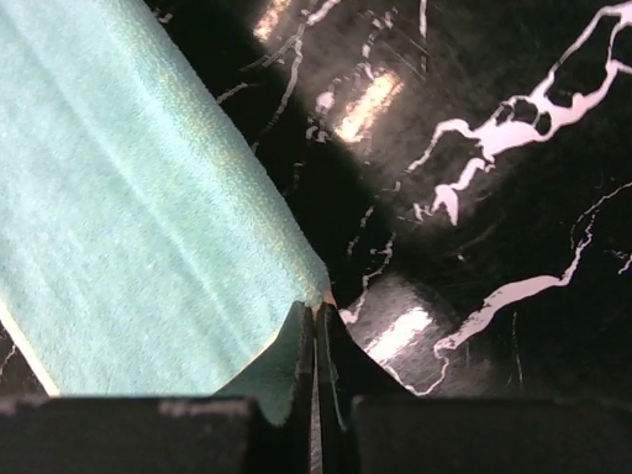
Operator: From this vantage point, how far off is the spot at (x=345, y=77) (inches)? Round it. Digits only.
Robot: 7
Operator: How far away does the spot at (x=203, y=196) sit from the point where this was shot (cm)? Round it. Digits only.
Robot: 19
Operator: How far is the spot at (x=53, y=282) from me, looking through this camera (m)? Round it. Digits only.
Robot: 0.27
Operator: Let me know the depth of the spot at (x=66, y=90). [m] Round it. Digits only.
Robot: 0.24
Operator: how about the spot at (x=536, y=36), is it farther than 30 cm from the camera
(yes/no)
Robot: No
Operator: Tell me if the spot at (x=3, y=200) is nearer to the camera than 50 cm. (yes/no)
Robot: Yes
